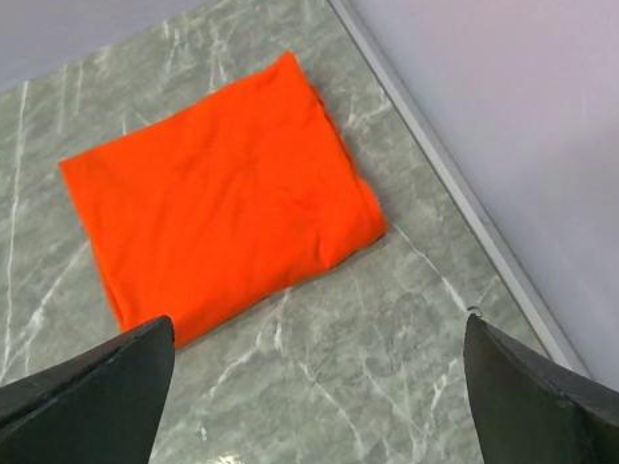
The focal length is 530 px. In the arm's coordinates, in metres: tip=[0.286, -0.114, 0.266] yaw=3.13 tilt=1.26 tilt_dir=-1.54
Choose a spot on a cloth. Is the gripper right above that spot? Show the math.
Cloth: pixel (234, 199)
Spot straight below the gripper: (379, 422)
Gap right in the picture ≈ -0.113 m
Gap up in the picture ≈ 0.178 m
Picture right, in the arm's axes = (cos(yaw), sin(yaw)) = (cos(3.13), sin(3.13)) = (-1.000, 0.012)
Picture up, in the arm's axes = (-sin(yaw), cos(yaw)) = (-0.012, -1.000)
Move = gap right × picture right + gap up × picture up = -0.113 × (-1.000, 0.012) + 0.178 × (-0.012, -1.000) = (0.111, -0.179) m
Target = tip + move = (0.286, -0.114) + (0.111, -0.179) = (0.397, -0.293) m
Length of the move = √(0.111² + (-0.179)²) = 0.211 m
Lined up (within 0.02 m)? 0.211 ≥ 0.02, so no
